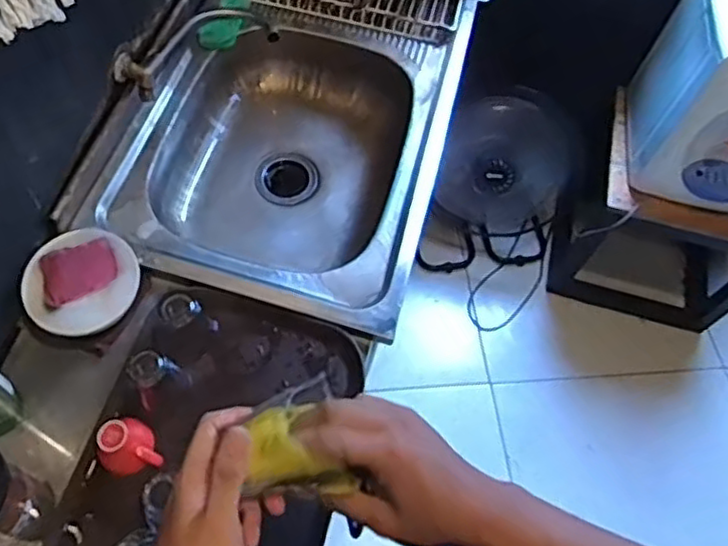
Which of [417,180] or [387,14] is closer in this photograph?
[417,180]

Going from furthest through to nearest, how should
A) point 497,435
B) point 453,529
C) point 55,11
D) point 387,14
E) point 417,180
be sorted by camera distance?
point 497,435, point 387,14, point 417,180, point 55,11, point 453,529

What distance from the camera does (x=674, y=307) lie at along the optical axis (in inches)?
70.82

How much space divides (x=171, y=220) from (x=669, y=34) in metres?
1.032

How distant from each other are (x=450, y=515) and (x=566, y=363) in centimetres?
135.9

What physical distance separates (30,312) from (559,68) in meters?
1.179

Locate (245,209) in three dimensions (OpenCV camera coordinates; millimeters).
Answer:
(-202, -109, 1133)

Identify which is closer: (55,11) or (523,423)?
(55,11)

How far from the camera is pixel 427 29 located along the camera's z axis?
1162 millimetres

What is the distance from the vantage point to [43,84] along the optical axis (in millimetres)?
778

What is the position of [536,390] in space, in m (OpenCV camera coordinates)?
(0.405, 0.270, 1.707)

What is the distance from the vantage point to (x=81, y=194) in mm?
931

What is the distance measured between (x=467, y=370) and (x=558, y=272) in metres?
0.355

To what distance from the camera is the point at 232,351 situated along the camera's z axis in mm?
916

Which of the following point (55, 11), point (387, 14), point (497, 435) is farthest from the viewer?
point (497, 435)

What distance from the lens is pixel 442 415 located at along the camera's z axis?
168.1 centimetres

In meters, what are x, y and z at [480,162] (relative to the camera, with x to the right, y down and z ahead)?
(0.262, -0.256, 1.550)

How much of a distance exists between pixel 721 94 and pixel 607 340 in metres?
0.766

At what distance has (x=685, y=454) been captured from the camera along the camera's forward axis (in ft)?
5.542

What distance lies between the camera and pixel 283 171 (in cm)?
116.7

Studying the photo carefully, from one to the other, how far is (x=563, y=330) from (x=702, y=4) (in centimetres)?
85.8

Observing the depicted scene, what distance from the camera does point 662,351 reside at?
5.873 feet

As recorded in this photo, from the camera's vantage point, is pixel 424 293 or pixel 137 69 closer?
pixel 137 69
